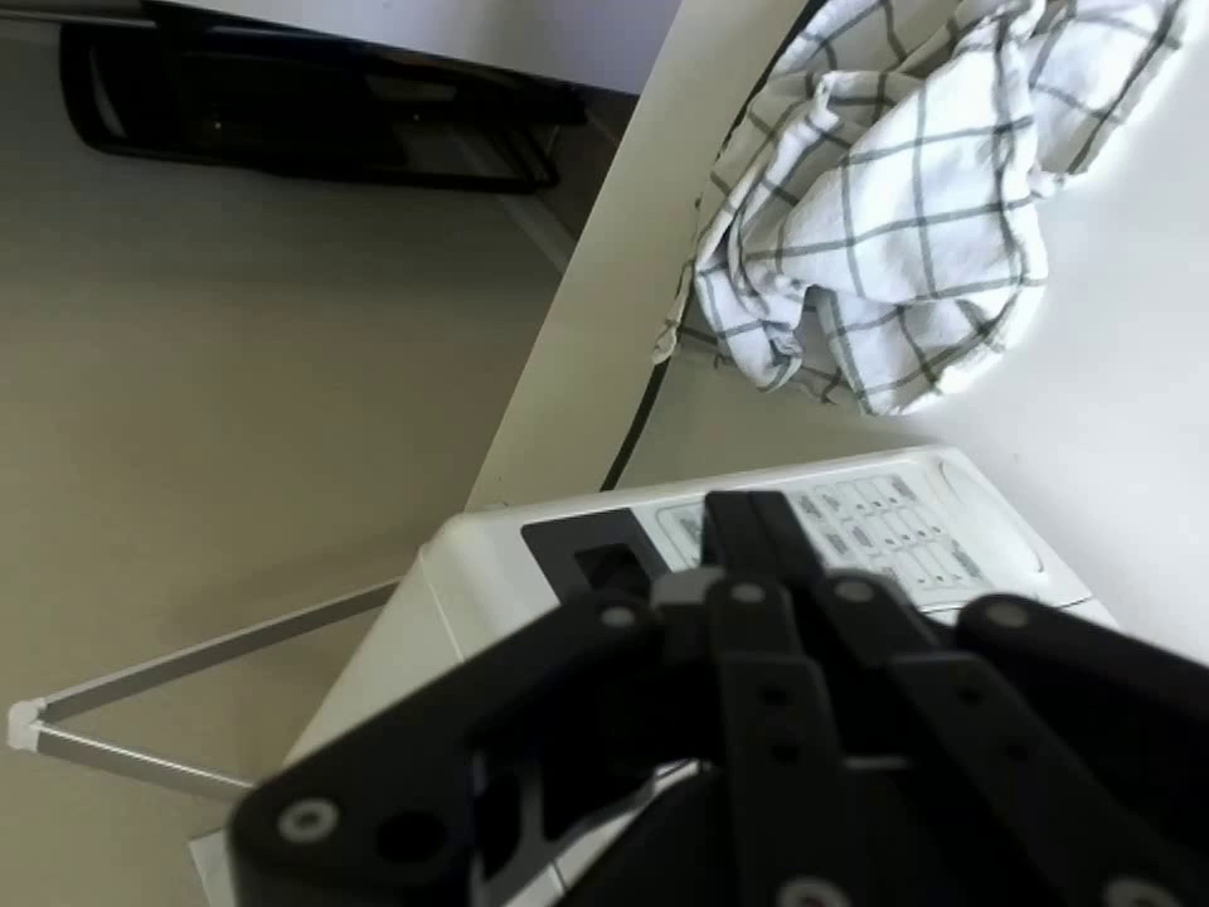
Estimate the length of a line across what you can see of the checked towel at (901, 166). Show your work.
Real span ~ 17.4 cm
Edges: (759, 89), (1043, 244)
Span in pixels = sqrt((1043 - 759)**2 + (244 - 89)**2) = 324 px
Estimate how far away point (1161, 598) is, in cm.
41.9
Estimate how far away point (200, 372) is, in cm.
125.2
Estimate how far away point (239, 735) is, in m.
0.892
